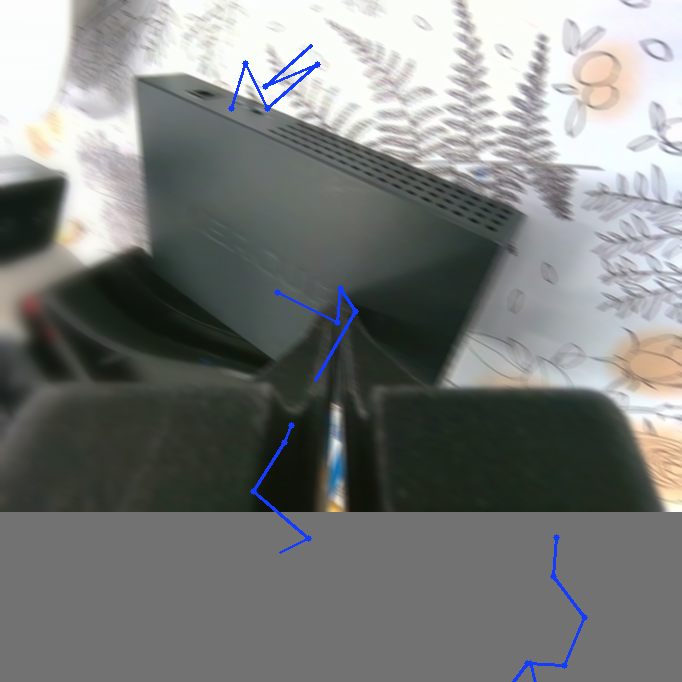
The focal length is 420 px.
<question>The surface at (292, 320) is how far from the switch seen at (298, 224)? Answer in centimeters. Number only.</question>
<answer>4.6</answer>
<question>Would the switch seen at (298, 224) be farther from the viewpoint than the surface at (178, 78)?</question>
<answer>no</answer>
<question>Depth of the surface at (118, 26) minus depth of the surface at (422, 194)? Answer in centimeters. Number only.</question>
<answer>7.8</answer>
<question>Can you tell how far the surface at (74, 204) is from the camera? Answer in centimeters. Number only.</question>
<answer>31.2</answer>
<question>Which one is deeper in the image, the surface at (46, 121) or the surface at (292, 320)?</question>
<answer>surface at (46, 121)</answer>
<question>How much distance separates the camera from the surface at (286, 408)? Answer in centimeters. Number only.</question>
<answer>4.0</answer>
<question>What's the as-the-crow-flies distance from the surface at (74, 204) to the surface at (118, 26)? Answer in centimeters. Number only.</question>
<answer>16.1</answer>
